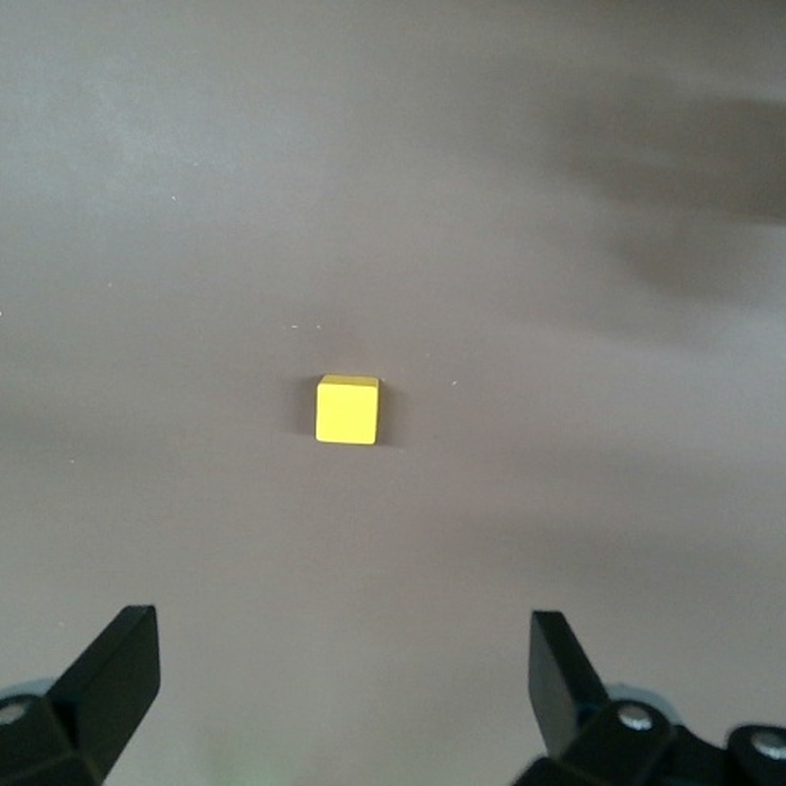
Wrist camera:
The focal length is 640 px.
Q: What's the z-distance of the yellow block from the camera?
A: Estimated at 52.1 centimeters.
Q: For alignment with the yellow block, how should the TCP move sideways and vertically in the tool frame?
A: Slide 2.3 centimeters to the left and 1.3 centimeters up.
